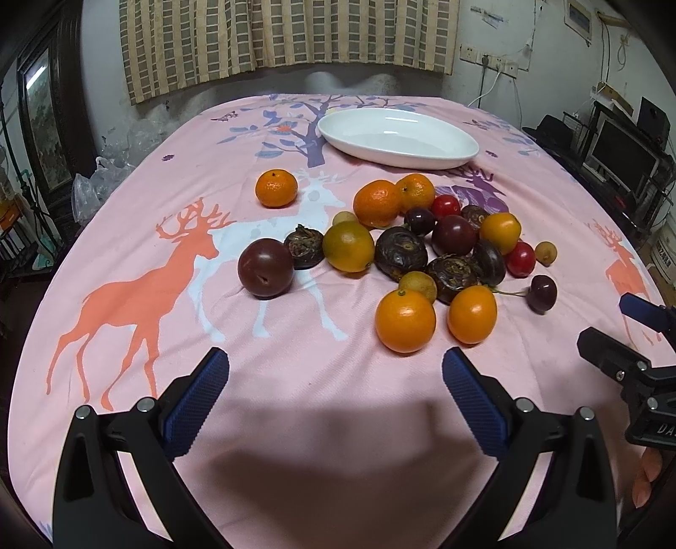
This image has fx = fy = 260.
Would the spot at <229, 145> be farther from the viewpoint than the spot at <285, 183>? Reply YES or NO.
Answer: YES
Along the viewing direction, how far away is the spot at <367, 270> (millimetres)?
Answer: Close to 201 mm.
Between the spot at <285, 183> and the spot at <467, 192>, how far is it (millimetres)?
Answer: Roughly 208 mm.
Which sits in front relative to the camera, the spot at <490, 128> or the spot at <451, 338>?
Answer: the spot at <451, 338>
